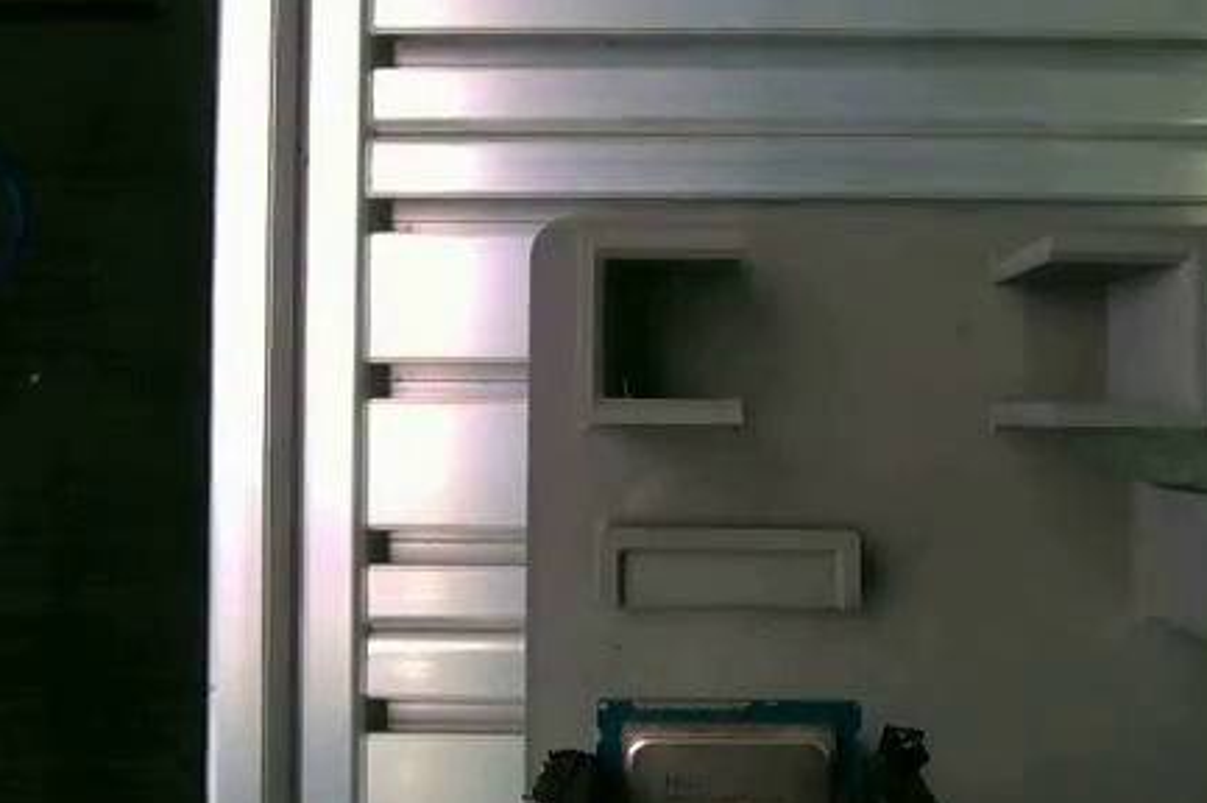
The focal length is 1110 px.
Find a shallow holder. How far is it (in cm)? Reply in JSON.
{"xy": [1116, 313], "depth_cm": 25.3}
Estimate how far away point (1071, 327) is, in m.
0.258
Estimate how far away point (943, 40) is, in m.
0.269
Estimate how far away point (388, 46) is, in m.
0.272
